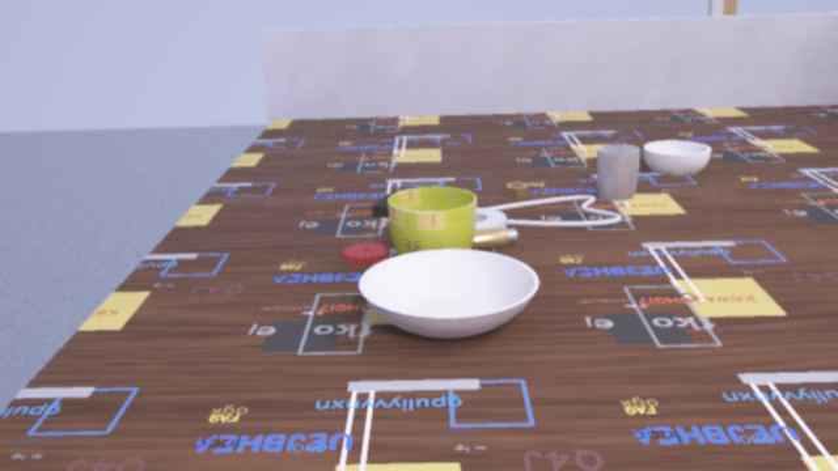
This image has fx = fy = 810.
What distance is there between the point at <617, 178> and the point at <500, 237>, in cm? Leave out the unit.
22
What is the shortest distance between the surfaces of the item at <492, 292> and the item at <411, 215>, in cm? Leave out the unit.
1
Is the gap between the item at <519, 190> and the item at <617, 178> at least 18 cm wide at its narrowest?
No
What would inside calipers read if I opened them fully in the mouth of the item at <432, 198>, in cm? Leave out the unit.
8
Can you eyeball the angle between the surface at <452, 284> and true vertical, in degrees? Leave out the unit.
54
